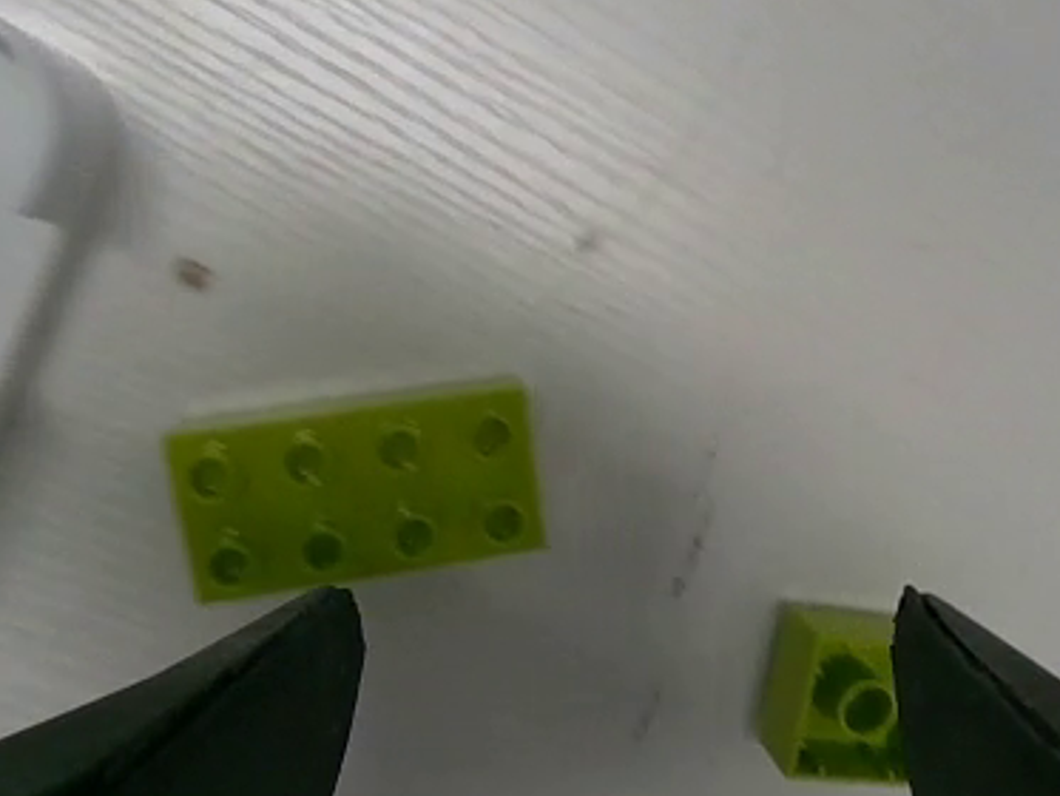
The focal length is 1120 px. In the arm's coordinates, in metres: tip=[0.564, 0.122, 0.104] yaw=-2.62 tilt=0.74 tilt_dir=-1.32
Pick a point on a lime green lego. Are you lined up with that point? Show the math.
Lime green lego: pixel (345, 490)
Going straight down, the gripper lands at: (548, 503)
Error right in the image ≈ -0.039 m
Error up in the image ≈ 0.009 m
Image right, in the arm's axes = (cos(yaw), sin(yaw)) = (cos(-2.62), sin(-2.62)) = (-0.867, -0.498)
Image up, in the arm's axes = (-sin(yaw), cos(yaw)) = (0.498, -0.867)
Move = error right × image right + error up × image up = -0.039 × (-0.867, -0.498) + 0.009 × (0.498, -0.867) = (0.038, 0.012) m
Target = tip + move = (0.564, 0.122) + (0.038, 0.012) = (0.602, 0.134) m
Length of the move = √(0.038² + 0.012²) = 0.040 m
Lined up (within 0.02 m)? 0.040 ≥ 0.02, so no
